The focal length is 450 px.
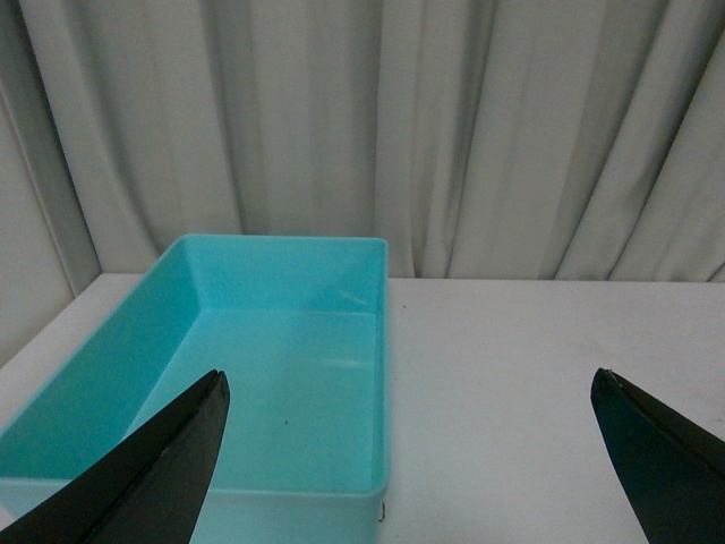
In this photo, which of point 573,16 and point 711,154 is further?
point 711,154

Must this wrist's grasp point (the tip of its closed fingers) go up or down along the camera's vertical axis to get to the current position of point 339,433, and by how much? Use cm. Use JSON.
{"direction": "down", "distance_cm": 11.7}

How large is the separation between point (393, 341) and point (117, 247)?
0.398 m

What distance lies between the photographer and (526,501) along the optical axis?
0.356m

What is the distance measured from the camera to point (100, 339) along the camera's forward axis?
0.375m

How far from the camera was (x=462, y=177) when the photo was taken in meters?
0.558

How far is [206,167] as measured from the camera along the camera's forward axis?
1.748ft

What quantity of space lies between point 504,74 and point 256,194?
31.9cm

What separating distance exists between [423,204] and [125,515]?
1.775 feet

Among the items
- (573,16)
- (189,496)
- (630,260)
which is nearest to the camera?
(189,496)

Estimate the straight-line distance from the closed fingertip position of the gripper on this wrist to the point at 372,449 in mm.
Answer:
312

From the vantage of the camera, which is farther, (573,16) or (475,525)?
(573,16)

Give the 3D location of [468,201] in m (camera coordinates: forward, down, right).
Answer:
(0.562, -0.096, 0.132)

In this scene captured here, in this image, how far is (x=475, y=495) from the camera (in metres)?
0.359

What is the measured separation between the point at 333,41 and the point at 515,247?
34.1 cm

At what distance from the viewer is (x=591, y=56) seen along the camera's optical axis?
46.2 centimetres

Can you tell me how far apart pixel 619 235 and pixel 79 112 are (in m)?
0.674

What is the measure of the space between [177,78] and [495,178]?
373 mm

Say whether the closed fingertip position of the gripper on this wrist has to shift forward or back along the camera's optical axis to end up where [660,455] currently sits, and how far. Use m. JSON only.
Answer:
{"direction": "back", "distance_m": 0.022}

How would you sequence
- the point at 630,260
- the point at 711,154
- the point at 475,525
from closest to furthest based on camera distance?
1. the point at 475,525
2. the point at 711,154
3. the point at 630,260

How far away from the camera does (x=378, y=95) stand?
0.485m

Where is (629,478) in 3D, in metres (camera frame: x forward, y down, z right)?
(0.088, 0.039, 0.053)

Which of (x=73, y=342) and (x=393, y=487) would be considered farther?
(x=73, y=342)

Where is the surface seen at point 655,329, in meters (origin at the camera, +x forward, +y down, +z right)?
(0.547, 0.062, 0.358)

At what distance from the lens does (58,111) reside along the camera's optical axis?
0.499 m

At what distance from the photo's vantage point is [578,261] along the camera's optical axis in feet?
2.032

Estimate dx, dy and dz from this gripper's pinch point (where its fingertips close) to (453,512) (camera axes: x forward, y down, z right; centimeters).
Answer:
(24.5, 15.9, 6.2)
